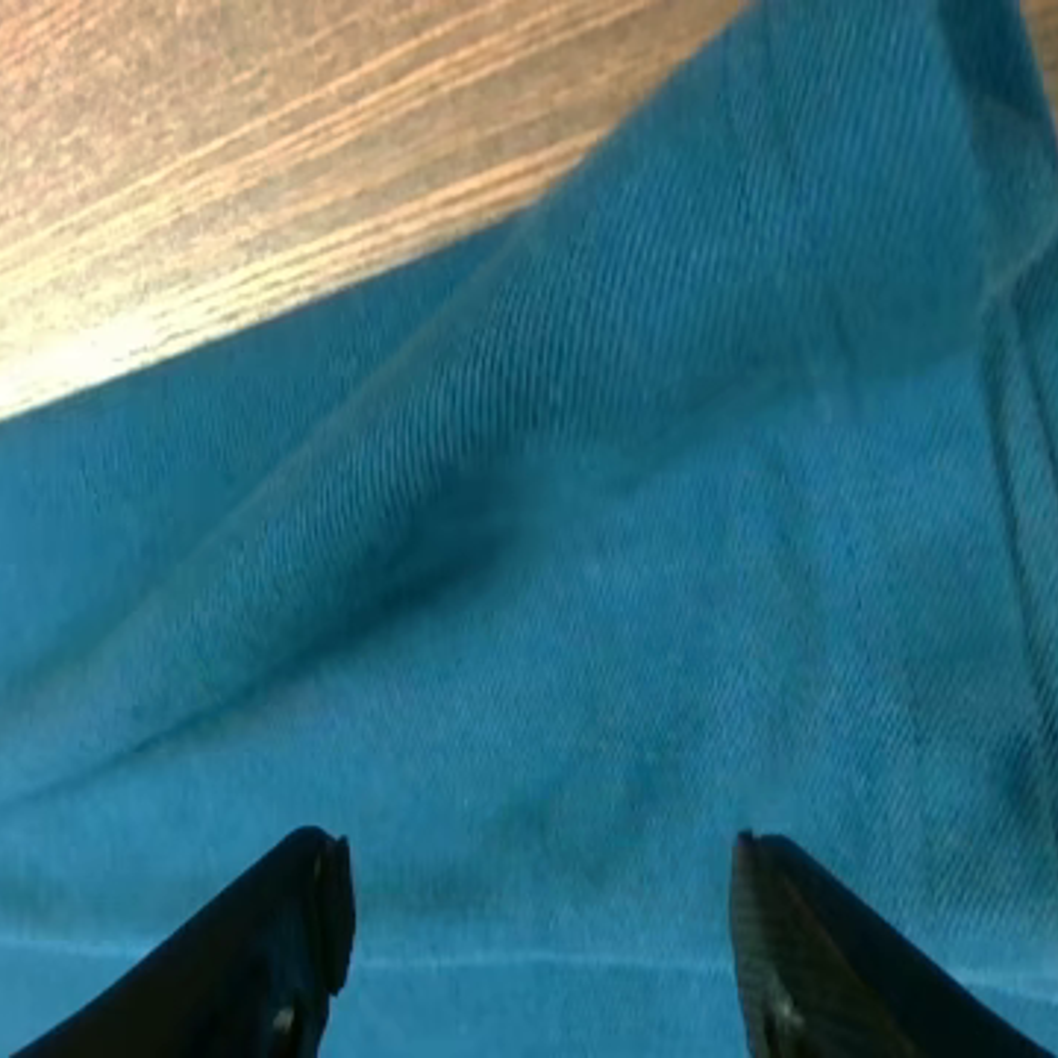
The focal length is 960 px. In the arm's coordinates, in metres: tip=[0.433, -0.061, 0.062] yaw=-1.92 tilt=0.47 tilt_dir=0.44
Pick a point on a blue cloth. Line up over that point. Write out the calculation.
Blue cloth: pixel (603, 553)
Where the gripper would land: (687, 690)
Error right in the picture: about -0.015 m
Error up in the picture: about 0.022 m
Picture right, in the arm's axes = (cos(yaw), sin(yaw)) = (cos(-1.92), sin(-1.92)) = (-0.342, -0.940)
Picture up, in the arm's axes = (-sin(yaw), cos(yaw)) = (0.940, -0.342)
Move = error right * picture right + error up * picture up = -0.015 * (-0.342, -0.940) + 0.022 * (0.940, -0.342) = (0.026, 0.007) m
Goal = tip + move = (0.433, -0.061) + (0.026, 0.007) = (0.459, -0.054) m
Length of the move = sqrt(0.026^2 + 0.007^2) = 0.027 m
Lined up already (within 0.02 m)? 0.027 >= 0.02, so no
